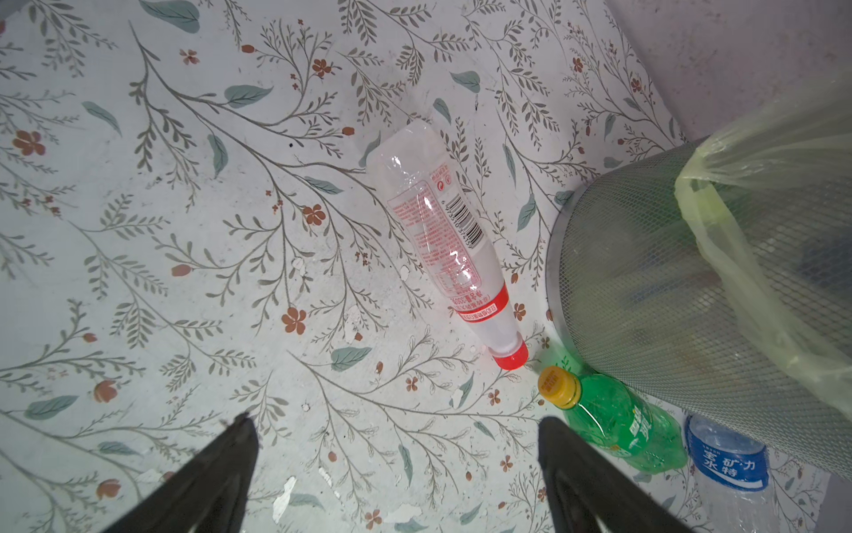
Compared with the jaws, the yellow cap located at (557, 382) is further to the right in the image.
The white bottle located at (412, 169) lies, in relation to the yellow cap located at (557, 382), on the left side of it in the image.
The way the white bottle must go, vertically in the frame, to land at the yellow cap located at (557, 382) is down.
